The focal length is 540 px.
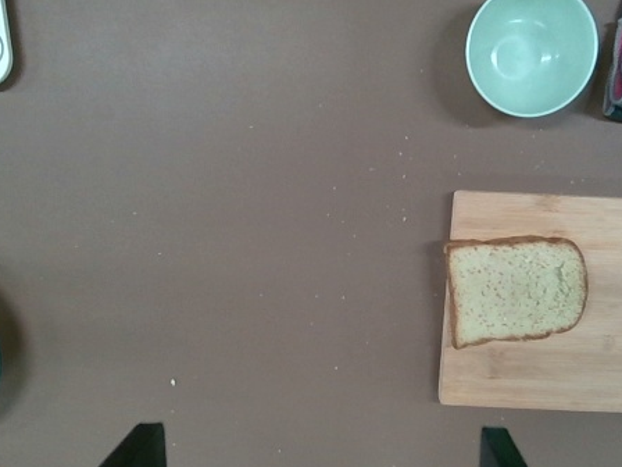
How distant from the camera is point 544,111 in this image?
0.48 metres

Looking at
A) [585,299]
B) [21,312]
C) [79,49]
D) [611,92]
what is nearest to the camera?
[611,92]

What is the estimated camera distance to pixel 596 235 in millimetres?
530

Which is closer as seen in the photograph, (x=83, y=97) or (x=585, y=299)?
(x=585, y=299)

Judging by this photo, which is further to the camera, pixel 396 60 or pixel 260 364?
pixel 260 364

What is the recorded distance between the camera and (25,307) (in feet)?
2.07

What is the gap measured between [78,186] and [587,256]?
0.55 m

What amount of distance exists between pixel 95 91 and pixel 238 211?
0.626 ft

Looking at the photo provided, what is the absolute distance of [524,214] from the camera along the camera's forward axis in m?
0.54

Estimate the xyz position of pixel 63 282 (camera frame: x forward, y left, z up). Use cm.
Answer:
(62.0, 27.3, -5.5)

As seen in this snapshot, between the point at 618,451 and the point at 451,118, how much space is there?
0.42 m

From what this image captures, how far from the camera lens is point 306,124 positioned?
22.02 inches

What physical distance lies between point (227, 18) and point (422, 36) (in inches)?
7.74

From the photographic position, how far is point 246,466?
634mm

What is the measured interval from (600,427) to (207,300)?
467 mm

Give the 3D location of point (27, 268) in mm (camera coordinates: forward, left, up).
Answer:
(622, 312, -40)

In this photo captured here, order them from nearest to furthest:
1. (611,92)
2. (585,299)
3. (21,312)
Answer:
(611,92), (585,299), (21,312)

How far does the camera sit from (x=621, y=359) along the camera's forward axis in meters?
0.55

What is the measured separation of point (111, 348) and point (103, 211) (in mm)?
155

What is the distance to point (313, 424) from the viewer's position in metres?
0.62

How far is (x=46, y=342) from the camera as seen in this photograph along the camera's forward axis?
63.5 cm

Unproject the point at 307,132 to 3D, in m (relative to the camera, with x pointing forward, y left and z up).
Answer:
(0.560, 0.002, 0.104)
